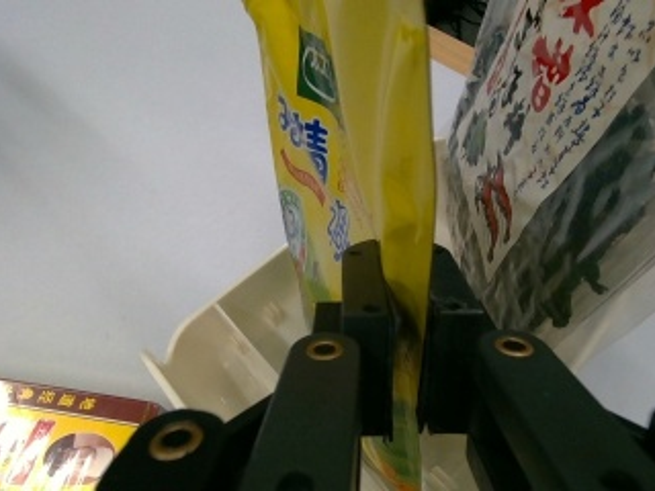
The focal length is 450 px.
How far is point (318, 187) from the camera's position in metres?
0.150

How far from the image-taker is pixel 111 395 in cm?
23.0

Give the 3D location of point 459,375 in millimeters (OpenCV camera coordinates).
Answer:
(23, 23, 77)

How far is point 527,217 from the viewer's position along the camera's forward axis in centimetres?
15.4

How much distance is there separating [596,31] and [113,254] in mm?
295

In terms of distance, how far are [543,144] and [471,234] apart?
6.7cm

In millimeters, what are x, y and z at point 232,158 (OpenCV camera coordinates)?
(-74, -68, 355)

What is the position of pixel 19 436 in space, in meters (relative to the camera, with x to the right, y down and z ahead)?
(-0.146, 0.091, 0.220)

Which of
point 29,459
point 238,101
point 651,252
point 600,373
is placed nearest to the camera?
point 651,252

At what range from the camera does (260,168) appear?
349mm

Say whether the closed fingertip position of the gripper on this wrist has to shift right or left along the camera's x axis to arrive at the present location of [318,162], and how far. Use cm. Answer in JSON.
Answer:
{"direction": "left", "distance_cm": 1.9}

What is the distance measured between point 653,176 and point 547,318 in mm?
60

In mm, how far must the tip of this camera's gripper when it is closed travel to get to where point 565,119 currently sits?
79

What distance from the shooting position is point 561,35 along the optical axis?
0.455ft

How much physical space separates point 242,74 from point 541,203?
0.342m

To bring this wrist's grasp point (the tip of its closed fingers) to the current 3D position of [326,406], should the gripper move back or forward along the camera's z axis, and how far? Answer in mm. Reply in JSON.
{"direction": "back", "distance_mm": 53}

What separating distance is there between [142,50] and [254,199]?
0.226 m

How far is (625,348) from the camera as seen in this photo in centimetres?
26.1

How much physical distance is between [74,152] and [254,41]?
0.200 meters

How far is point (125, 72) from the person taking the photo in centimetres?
41.8

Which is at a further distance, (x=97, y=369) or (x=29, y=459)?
(x=97, y=369)

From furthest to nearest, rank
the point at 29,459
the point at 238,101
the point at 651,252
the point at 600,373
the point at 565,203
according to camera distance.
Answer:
the point at 238,101, the point at 600,373, the point at 29,459, the point at 565,203, the point at 651,252

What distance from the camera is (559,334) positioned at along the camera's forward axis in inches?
5.61

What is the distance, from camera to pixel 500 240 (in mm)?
174

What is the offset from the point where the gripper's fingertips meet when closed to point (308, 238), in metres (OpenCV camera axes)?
(-0.023, -0.009, 0.064)

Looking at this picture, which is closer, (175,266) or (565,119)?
(565,119)

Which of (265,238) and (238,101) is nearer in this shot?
(265,238)
